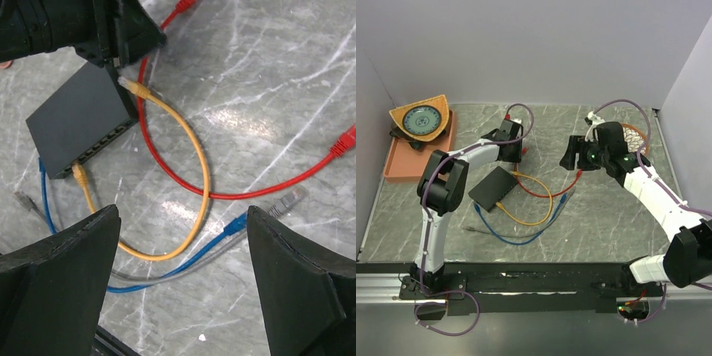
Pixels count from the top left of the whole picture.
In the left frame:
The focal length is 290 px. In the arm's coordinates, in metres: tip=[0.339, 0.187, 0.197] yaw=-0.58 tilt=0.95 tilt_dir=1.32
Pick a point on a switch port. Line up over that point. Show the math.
Switch port: at (108, 140)
Spot straight below the gripper: (260, 194)
Gap right in the picture ≈ -0.195 m
Gap up in the picture ≈ 0.068 m
Picture right, in the arm's axes = (cos(yaw), sin(yaw)) = (cos(-0.58), sin(-0.58)) = (0.836, -0.548)
Picture up, in the arm's axes = (-sin(yaw), cos(yaw)) = (0.548, 0.836)
Move = gap right · picture right + gap up · picture up = -0.195 · (0.836, -0.548) + 0.068 · (0.548, 0.836) = (-0.126, 0.164) m
New position = tip + move = (0.339, 0.187) + (-0.126, 0.164) = (0.213, 0.351) m
Distance to move = √((-0.126)² + 0.164²) = 0.207 m
Lined up before moving (within 0.02 m)? 0.207 ≥ 0.02, so no
